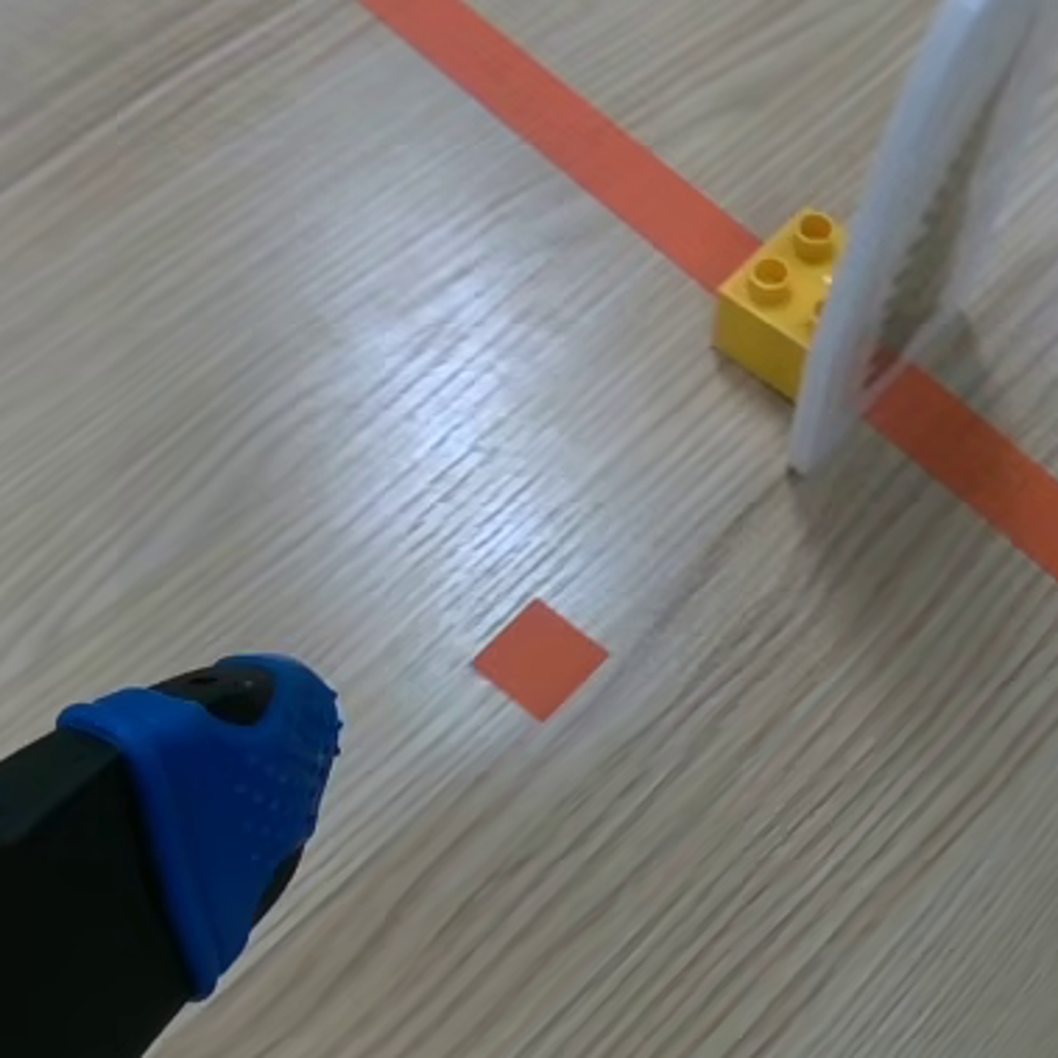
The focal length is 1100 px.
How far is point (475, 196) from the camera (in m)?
0.26
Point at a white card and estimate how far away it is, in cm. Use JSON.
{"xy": [953, 140], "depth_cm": 17.1}
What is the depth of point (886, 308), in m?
0.20
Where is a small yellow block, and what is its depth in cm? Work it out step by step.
Pixel: (769, 308)
Opposite edges: (748, 370), (799, 213)
Span in pixels = sqrt((799 - 748)^2 + (370 - 213)^2) = 165 px
Actual span ≈ 3.5 cm
Distance = focal length * actual span / span in pixels = 1100 * 3.5 / 165 = 23.3 cm
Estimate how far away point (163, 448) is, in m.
0.23
